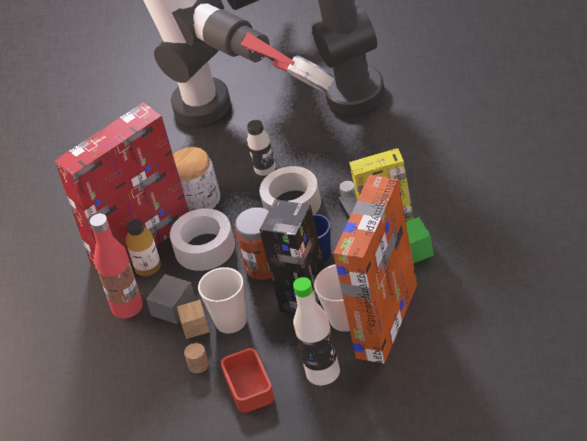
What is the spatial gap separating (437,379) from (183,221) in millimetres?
612

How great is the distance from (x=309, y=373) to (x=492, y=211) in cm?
50.4

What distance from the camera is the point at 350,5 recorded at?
3786mm

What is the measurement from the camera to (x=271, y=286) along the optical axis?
11.962ft

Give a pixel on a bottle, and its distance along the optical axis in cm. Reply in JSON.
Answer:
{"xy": [260, 148], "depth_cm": 380.3}

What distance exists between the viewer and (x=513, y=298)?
138.93 inches

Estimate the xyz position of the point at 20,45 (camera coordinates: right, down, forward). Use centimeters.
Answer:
(-58.8, -37.6, 426.0)

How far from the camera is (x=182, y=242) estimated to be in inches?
145.48

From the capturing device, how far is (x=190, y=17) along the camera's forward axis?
383.2cm

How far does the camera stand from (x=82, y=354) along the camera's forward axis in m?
3.60

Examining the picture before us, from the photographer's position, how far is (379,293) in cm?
338.6

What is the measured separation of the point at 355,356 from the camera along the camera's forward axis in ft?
11.46

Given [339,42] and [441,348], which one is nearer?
[441,348]

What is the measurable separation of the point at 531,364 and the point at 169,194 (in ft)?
2.53

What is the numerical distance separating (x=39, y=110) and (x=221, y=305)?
80.4 centimetres

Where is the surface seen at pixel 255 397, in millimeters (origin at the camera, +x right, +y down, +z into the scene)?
(-66, 306, 3427)

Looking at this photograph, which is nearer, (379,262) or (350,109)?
(379,262)
